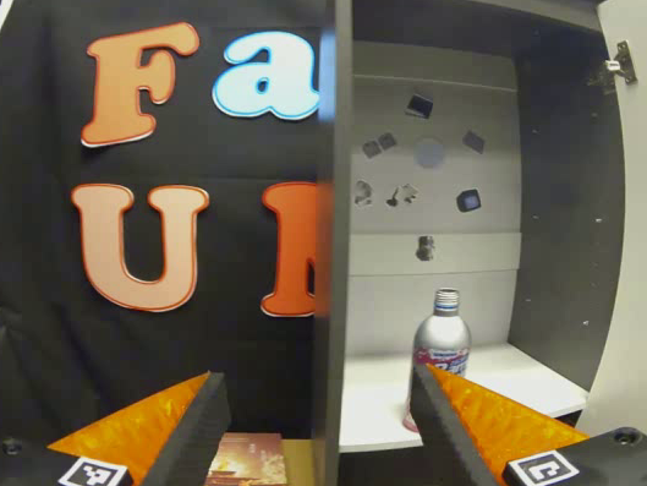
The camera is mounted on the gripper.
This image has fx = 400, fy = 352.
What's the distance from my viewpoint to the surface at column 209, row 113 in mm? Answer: 795
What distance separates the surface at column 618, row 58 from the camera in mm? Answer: 353
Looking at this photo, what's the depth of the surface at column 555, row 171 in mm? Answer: 547
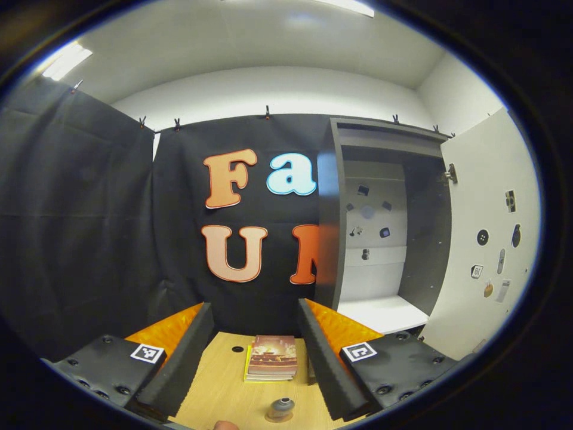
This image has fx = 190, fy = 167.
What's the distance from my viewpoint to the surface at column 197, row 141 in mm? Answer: 957
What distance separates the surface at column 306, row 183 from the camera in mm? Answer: 908
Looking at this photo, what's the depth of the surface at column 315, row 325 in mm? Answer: 113
